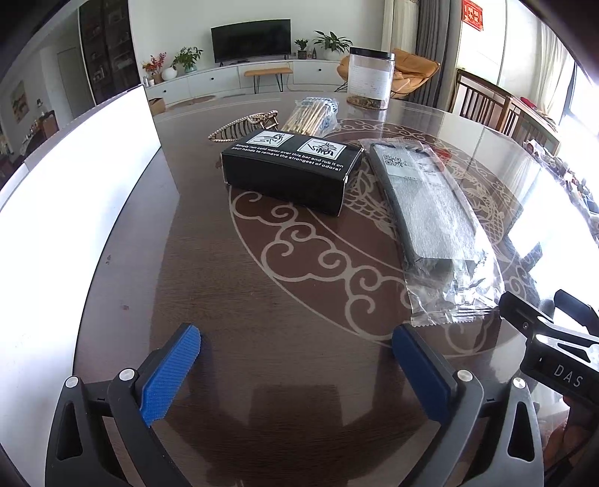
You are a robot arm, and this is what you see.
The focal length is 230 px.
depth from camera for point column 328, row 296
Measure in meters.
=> 0.125
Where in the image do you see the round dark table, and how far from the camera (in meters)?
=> column 262, row 300, 0.124 metres
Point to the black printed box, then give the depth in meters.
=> column 292, row 169, 0.144 metres
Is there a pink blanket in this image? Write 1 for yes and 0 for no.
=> 0
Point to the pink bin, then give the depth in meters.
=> Not in view
